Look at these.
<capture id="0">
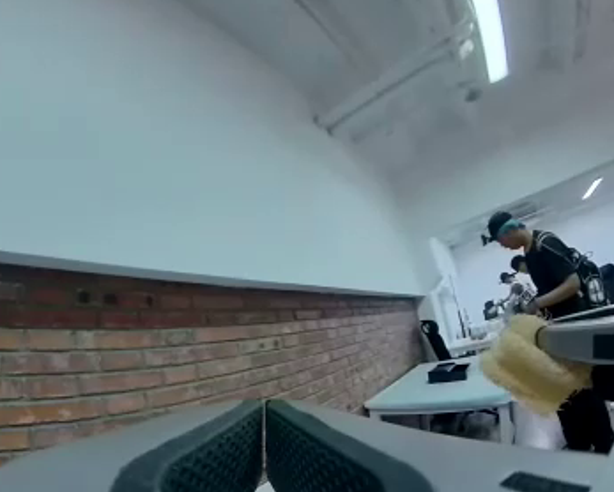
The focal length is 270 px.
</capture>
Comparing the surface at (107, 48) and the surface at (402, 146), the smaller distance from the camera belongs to the surface at (107, 48).
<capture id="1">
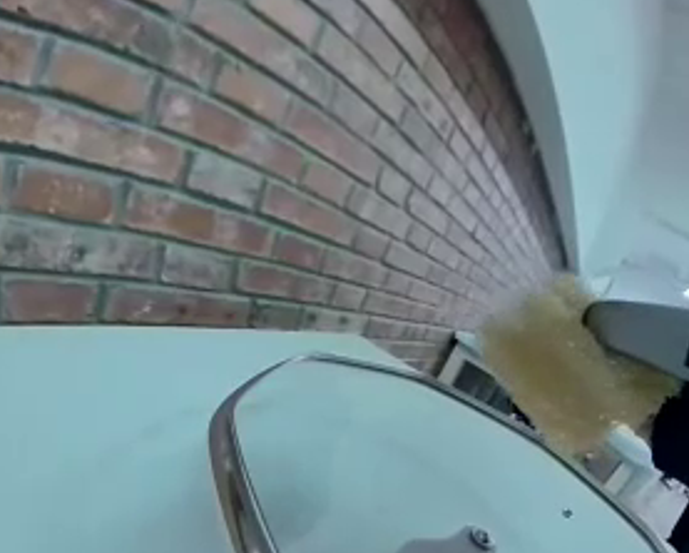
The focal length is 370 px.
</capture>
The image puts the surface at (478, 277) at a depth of 54.0 in.
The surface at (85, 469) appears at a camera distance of 5.9 in.
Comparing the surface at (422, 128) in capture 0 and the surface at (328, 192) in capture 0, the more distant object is the surface at (422, 128) in capture 0.
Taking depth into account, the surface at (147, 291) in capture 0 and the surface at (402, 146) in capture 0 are 129.1 in apart.
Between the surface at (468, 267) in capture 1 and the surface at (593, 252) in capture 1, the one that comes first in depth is the surface at (468, 267) in capture 1.
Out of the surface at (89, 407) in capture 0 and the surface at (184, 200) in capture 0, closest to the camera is the surface at (89, 407) in capture 0.
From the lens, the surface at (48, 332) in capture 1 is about 10.0 in away.
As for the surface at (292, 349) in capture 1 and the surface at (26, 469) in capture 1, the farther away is the surface at (292, 349) in capture 1.
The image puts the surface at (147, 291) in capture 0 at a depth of 27.4 in.
